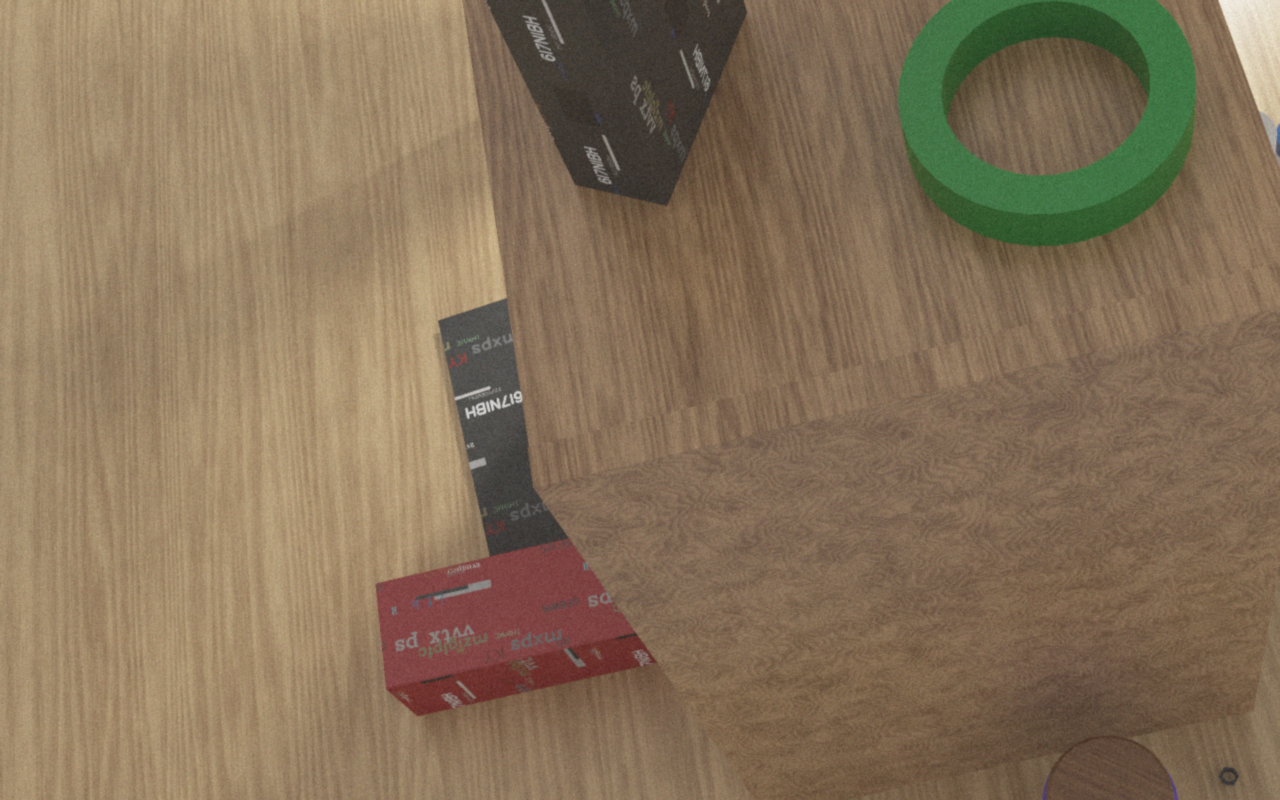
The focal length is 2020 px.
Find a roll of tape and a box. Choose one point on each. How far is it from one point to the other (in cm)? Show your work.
Roll of tape: at (1061, 195), depth: about 72.9 cm
Box: at (500, 629), depth: about 124.3 cm
Difference in the image plane: about 32.0 cm
Depth difference = 124.3 - 72.9 = 51.4 cm
Straight-line distance = sqrt(difference in the image plane^2 + depth difference^2) = sqrt(32.0^2 + 51.4^2) = 60.5 cm
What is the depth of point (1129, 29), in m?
0.752
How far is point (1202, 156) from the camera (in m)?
0.750
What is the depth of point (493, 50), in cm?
84.2
